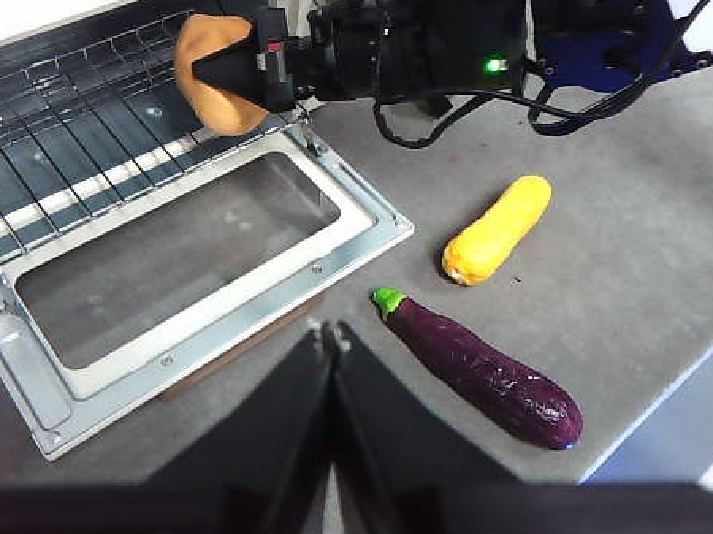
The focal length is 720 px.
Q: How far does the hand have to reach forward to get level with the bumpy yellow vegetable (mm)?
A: 382 millimetres
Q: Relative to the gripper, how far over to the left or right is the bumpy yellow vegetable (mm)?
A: 106 millimetres right
